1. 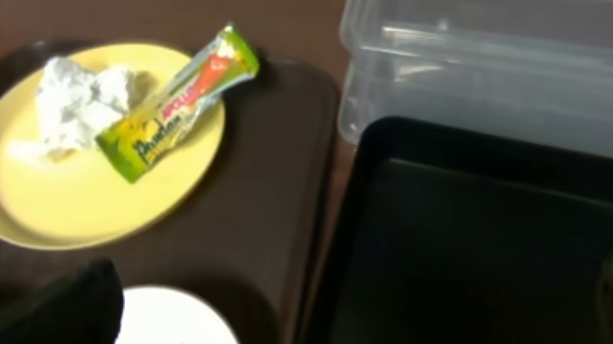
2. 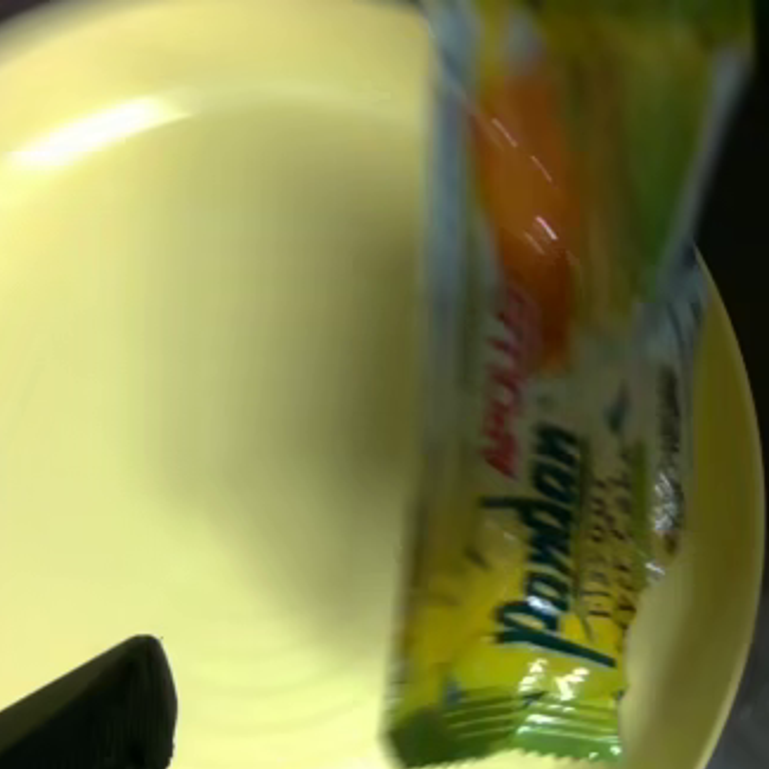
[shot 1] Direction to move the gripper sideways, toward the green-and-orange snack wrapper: left.
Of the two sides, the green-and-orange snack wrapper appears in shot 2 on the right.
